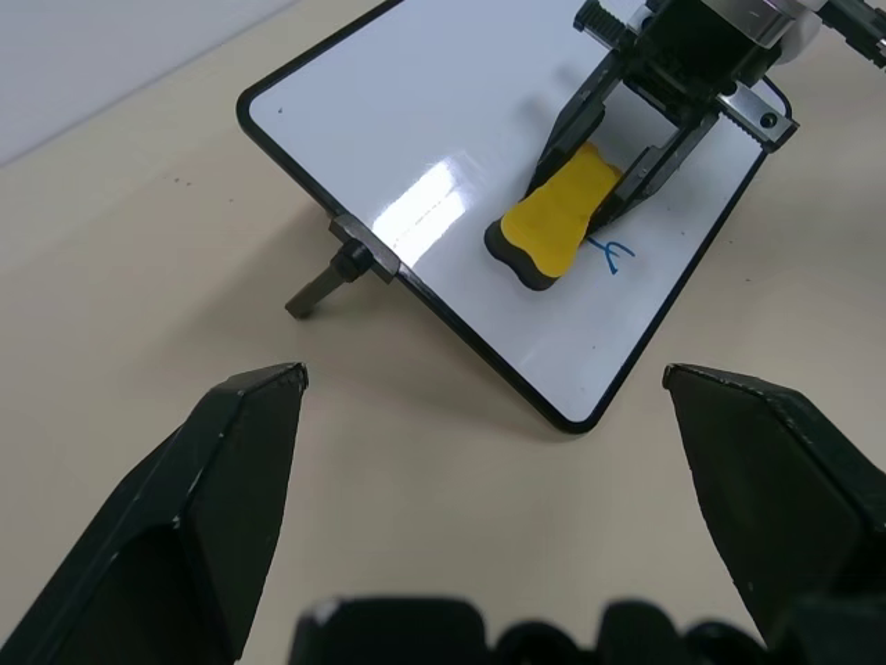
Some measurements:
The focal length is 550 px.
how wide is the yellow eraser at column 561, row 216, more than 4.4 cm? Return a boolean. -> False
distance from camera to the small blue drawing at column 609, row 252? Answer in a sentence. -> The small blue drawing at column 609, row 252 sits 26.1 cm from the camera.
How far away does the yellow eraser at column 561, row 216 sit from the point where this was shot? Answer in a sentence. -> The estimated depth of the yellow eraser at column 561, row 216 from the camera is 23.4 cm.
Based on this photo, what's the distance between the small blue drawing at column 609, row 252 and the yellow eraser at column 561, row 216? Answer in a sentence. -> The real-world distance between the small blue drawing at column 609, row 252 and the yellow eraser at column 561, row 216 is approximately 4.2 cm.
